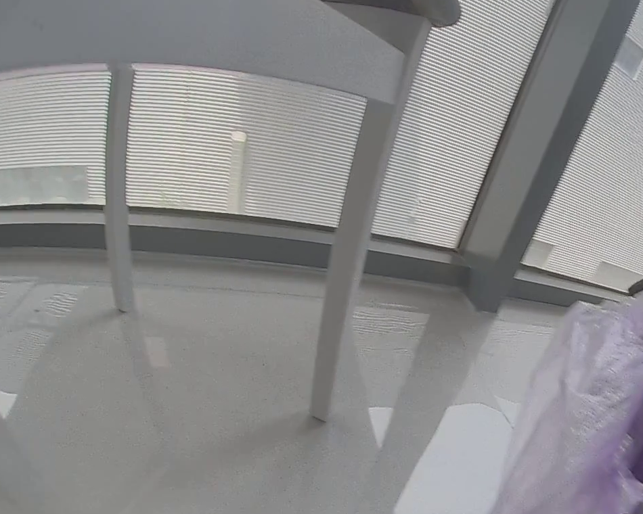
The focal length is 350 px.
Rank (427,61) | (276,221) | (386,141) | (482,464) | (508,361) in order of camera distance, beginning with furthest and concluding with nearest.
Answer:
(276,221)
(427,61)
(508,361)
(482,464)
(386,141)

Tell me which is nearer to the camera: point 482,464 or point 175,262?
point 482,464

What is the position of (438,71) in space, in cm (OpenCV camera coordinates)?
(19.6, -36.6, 64.0)

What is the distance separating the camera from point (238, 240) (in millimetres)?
709

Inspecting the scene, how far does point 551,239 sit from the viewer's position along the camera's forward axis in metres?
0.77

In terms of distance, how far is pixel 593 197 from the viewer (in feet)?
2.37

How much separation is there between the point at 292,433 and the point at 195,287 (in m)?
0.34

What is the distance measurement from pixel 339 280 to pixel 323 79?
185mm

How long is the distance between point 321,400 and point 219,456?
0.13m

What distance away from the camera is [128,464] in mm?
322

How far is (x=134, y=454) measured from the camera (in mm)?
333

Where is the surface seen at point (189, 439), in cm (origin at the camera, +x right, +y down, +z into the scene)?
(-15.7, 18.8, 36.0)

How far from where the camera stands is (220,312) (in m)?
0.58

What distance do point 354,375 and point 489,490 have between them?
9.44 inches

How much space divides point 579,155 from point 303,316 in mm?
712

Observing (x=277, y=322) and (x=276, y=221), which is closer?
(x=277, y=322)

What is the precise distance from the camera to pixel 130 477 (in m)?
0.31

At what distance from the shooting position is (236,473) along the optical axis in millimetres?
329

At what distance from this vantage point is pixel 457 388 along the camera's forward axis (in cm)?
46.5

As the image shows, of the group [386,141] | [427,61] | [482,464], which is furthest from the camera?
[427,61]

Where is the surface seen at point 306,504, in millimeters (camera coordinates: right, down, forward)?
(-30, 239, 301)

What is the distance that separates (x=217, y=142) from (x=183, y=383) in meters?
0.46

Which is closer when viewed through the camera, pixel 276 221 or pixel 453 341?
pixel 453 341
